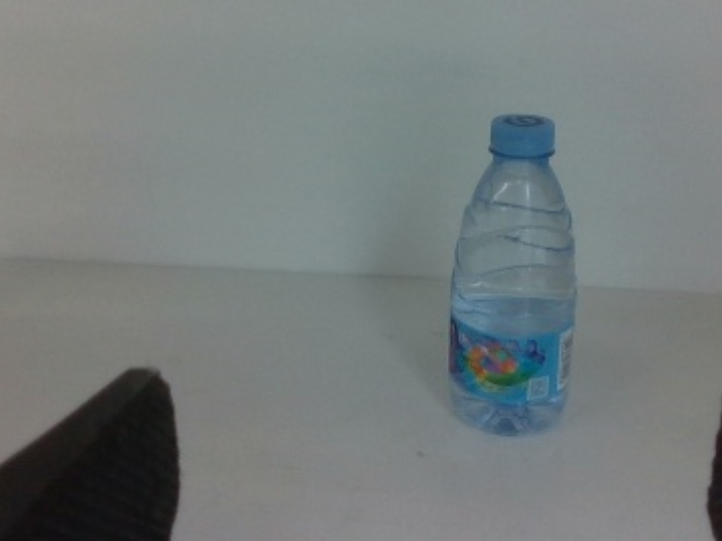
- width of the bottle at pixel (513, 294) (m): 0.062
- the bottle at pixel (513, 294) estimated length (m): 0.167
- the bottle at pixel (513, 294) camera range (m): 0.459
